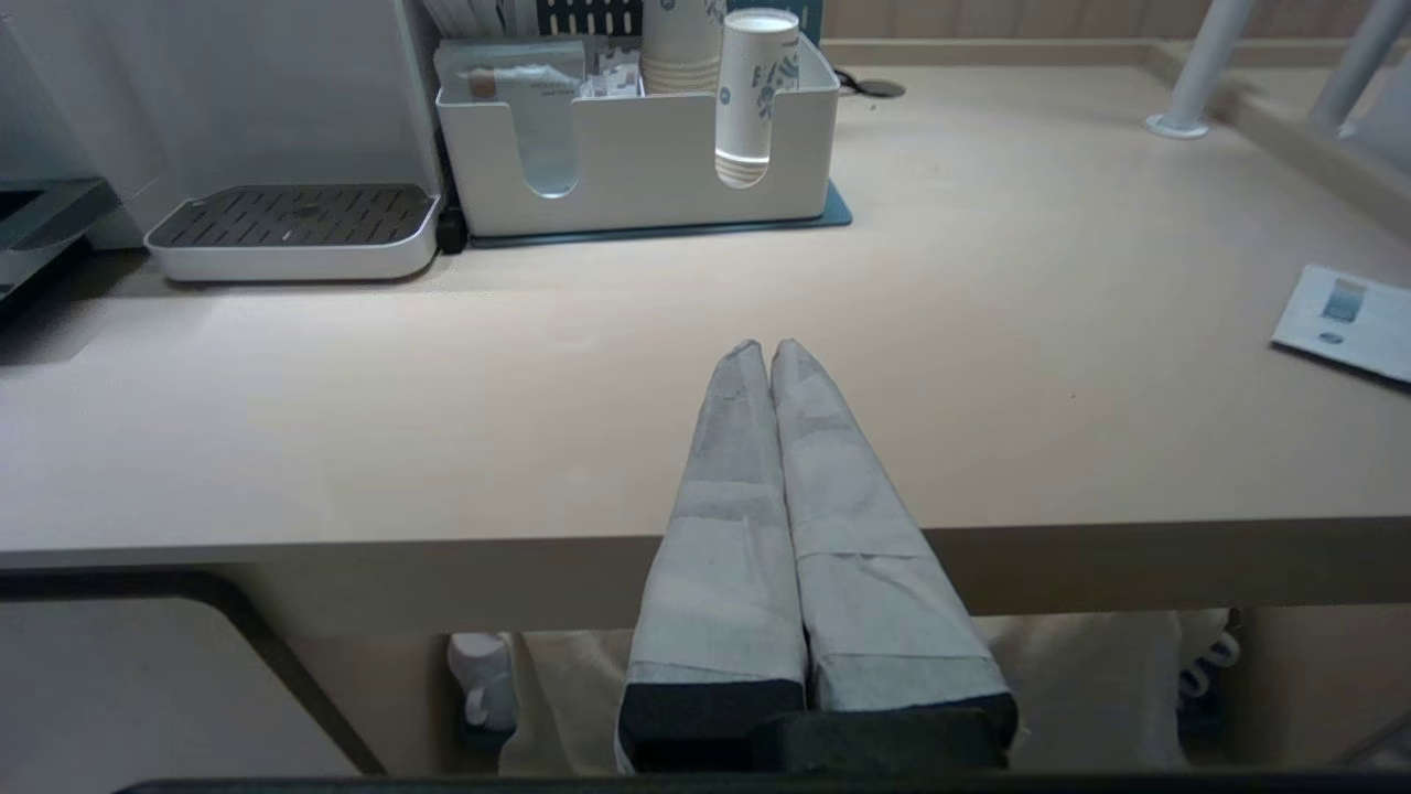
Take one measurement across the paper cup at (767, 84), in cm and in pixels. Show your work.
True size: about 5.4 cm
Opposite edges: (720, 79), (796, 88)
Apparent size = sqrt((796 - 720)^2 + (88 - 79)^2) = 77 px
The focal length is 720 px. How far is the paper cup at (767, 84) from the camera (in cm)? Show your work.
Distance = focal length * true size / apparent size = 720 * 5.4 / 77 = 50.5 cm
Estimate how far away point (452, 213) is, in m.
0.536
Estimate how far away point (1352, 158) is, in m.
0.612
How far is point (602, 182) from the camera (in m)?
0.525
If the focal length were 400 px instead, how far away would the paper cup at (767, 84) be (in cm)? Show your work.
Distance = focal length * true size / apparent size = 400 * 5.4 / 77 = 28.1 cm
